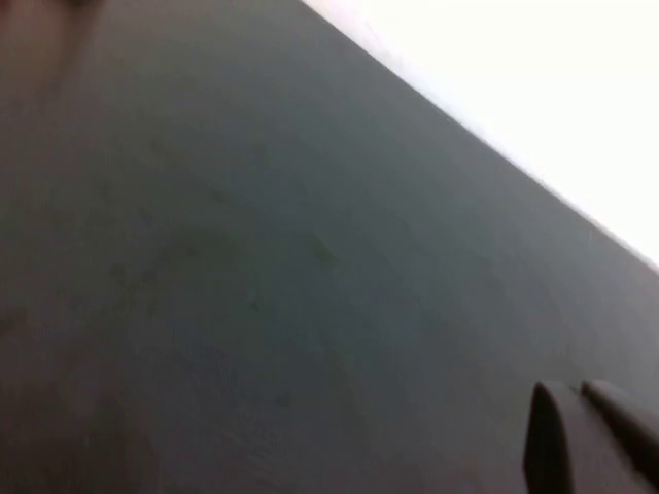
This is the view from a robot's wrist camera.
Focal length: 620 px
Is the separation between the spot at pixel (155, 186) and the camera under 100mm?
No.

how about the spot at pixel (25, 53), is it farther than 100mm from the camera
Yes.

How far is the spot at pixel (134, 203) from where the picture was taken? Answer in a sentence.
The camera is separated from the spot at pixel (134, 203) by 240mm.

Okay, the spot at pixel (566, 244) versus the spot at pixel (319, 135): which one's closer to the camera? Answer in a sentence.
Checking the spot at pixel (566, 244) against the spot at pixel (319, 135), the one with less depth is the spot at pixel (319, 135).

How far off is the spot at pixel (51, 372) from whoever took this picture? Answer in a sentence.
Seen from the camera, the spot at pixel (51, 372) lies at a depth of 180mm.

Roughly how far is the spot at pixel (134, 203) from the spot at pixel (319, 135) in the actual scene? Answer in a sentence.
The vector from the spot at pixel (134, 203) to the spot at pixel (319, 135) has a length of 146mm.

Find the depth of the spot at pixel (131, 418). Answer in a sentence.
The distance between the lens and the spot at pixel (131, 418) is 186mm.

